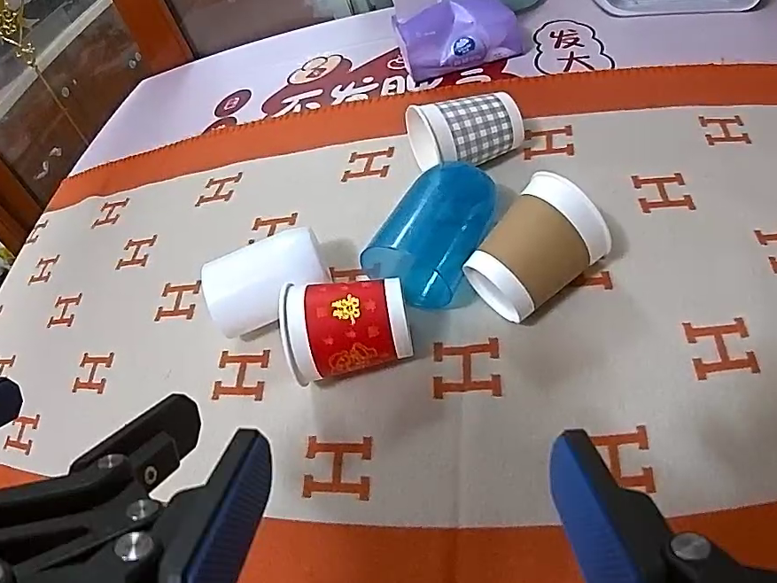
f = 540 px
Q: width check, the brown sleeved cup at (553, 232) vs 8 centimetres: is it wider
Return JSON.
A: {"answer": false}
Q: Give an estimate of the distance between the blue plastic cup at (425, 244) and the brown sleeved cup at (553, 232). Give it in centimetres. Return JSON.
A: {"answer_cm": 8.4}
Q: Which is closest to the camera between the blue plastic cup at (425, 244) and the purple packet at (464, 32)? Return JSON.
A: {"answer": "blue plastic cup"}
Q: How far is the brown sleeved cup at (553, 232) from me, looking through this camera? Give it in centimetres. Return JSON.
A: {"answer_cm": 33.6}
